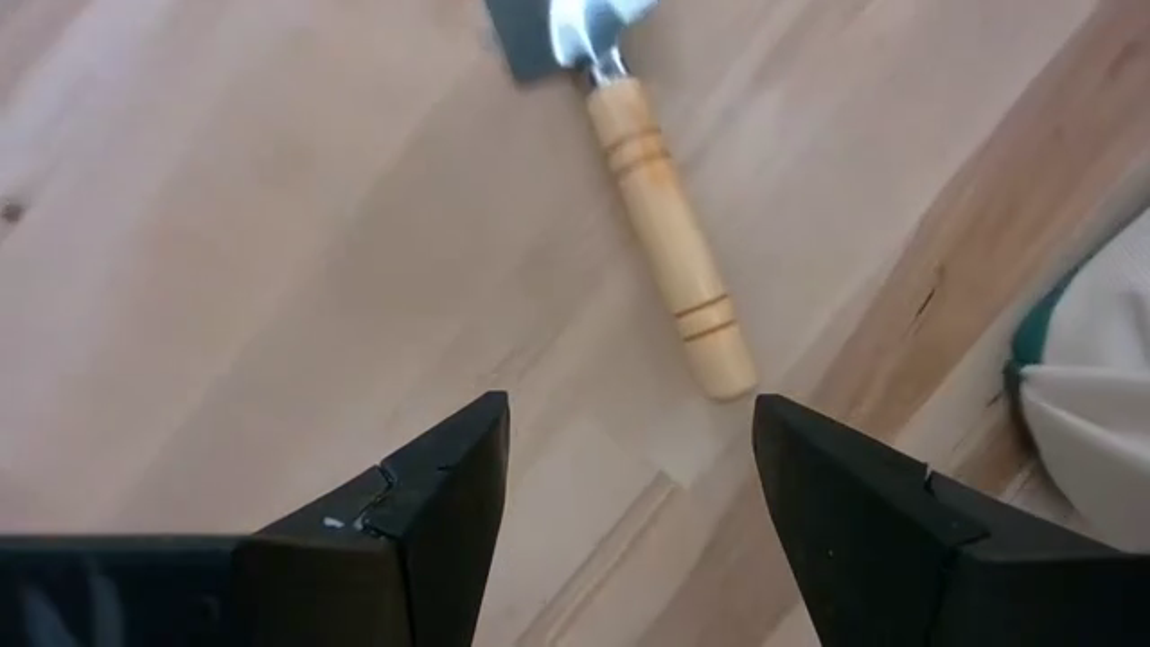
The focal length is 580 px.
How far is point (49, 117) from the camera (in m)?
0.159
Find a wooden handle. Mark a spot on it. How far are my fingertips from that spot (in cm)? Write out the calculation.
Where the fingertips would meet: pixel (632, 430), depth: about 11.0 cm
Wooden handle: pixel (676, 248), depth: about 15.9 cm
Ahead = object depth - fingertip depth = 15.9 - 11.0 = 4.9 cm
Right of the fingertips: about 1.7 cm
Down from the fingertips: about -4.1 cm
Straight-line distance = sqrt(ahead^2 + right^2 + down^2) = sqrt(4.9^2 + 1.7^2 + (-4.1)^2) = 6.6 cm
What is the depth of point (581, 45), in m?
0.162
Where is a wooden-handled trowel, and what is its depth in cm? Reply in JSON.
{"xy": [561, 35], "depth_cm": 16.2}
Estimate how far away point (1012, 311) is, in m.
0.193
